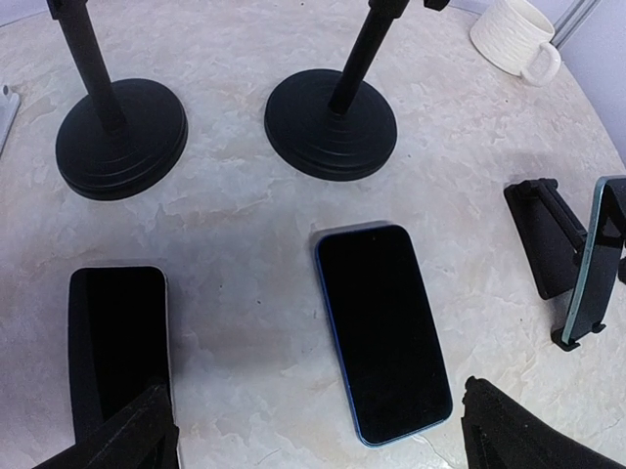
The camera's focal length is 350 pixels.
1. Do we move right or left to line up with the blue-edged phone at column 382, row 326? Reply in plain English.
Relative to the gripper, the blue-edged phone at column 382, row 326 is on the right.
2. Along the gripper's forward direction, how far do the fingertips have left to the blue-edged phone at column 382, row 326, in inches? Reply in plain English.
Measured along the approach axis, the fingertips are short of the blue-edged phone at column 382, row 326 by 4.3 in.
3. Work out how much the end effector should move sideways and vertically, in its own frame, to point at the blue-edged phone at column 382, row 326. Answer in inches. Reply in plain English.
The sideways and vertical offset from the gripper's axis to the blue-edged phone at column 382, row 326 is 1.8 in to the right and 2.5 in down.
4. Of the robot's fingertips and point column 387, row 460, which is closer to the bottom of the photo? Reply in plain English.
Point column 387, row 460 is nearer the bottom of the photo than the robot's fingertips.
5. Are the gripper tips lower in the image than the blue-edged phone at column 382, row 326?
Yes.
